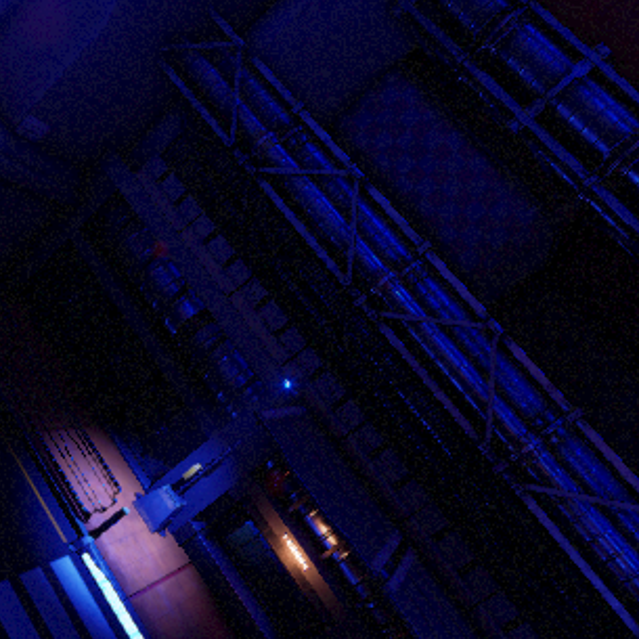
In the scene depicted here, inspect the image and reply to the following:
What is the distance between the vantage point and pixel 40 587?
13389mm

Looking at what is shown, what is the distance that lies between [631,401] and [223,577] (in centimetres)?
1702

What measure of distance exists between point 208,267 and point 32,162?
5.84 m

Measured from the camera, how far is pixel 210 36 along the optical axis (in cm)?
1990

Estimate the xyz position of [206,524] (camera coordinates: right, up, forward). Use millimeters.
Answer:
(-3456, -6093, 19275)

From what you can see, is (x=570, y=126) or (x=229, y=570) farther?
(x=570, y=126)

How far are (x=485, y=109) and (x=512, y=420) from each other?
1003cm

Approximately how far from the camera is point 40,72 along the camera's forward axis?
1711 centimetres

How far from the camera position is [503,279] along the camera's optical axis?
23.0 metres

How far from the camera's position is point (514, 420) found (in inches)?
631

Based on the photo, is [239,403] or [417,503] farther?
[239,403]

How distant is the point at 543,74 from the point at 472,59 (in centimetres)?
196

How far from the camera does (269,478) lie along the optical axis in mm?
19377

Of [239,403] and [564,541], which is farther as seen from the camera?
[239,403]

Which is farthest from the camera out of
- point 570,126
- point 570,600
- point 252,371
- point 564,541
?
point 570,126

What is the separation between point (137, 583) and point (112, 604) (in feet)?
3.91

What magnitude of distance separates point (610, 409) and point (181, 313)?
1702 centimetres

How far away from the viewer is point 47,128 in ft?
59.4

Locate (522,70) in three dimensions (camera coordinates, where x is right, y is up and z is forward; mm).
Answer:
(5451, 6972, 20498)

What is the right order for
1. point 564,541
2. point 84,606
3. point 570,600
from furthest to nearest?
point 570,600 > point 564,541 > point 84,606

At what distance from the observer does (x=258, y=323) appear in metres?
19.0

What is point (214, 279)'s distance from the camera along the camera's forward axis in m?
19.5

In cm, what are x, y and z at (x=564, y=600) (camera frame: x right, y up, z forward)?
(599, -715, 1794)
